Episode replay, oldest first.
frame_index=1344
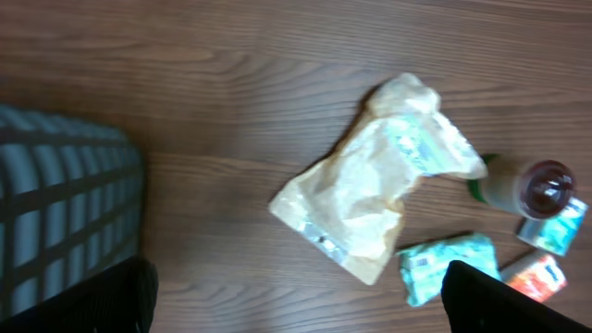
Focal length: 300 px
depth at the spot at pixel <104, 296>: 73 millimetres
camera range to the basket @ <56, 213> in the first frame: 194 millimetres
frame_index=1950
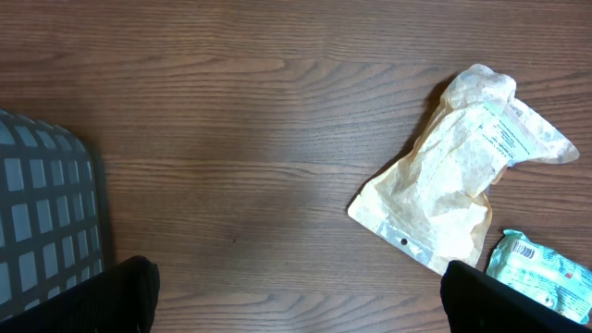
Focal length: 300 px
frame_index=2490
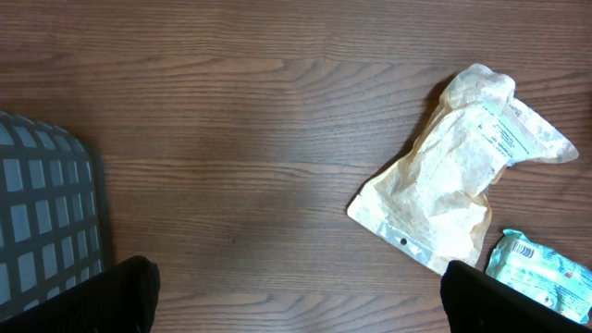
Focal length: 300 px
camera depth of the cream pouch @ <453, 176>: 328 millimetres
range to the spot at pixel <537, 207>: 370 millimetres
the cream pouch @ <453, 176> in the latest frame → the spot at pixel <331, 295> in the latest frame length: 200 millimetres
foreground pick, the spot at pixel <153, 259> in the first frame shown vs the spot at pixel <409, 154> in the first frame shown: The spot at pixel <409, 154> in the first frame shown
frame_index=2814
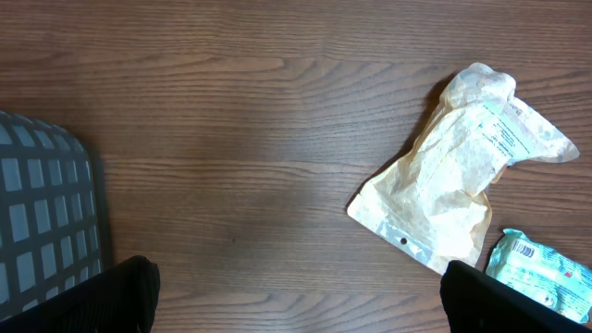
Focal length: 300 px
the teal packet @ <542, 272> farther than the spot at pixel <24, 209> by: 129 millimetres
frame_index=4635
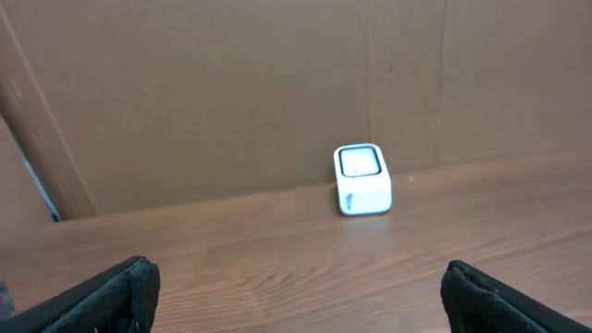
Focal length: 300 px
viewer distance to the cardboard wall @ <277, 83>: 583 millimetres
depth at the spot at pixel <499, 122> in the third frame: 306 millimetres
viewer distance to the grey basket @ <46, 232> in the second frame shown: 239 millimetres
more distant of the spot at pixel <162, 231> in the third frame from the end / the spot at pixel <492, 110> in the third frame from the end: The spot at pixel <162, 231> in the third frame from the end
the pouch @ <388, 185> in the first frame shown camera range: 337 millimetres
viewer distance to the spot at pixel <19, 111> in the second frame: 354 millimetres
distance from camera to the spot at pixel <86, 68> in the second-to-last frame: 356 millimetres
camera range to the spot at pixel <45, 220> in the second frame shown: 239 millimetres
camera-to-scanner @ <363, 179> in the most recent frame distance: 515 millimetres
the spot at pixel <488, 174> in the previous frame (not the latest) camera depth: 320 millimetres
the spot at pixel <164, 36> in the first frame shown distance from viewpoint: 338 millimetres
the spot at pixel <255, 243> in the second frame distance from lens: 364 millimetres
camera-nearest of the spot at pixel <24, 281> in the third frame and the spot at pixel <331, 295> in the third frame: The spot at pixel <24, 281> in the third frame
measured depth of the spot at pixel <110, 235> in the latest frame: 573 millimetres
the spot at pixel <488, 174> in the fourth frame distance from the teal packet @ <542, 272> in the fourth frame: 145 millimetres
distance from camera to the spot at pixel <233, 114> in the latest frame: 609 millimetres
